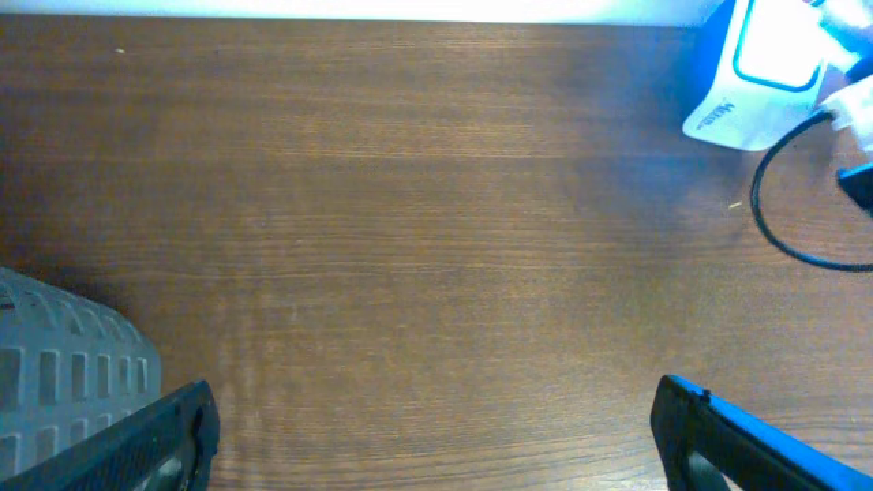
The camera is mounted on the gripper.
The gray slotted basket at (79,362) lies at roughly 9in from the camera.
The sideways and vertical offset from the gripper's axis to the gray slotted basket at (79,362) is 7in left and 3in down.
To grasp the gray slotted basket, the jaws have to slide left.
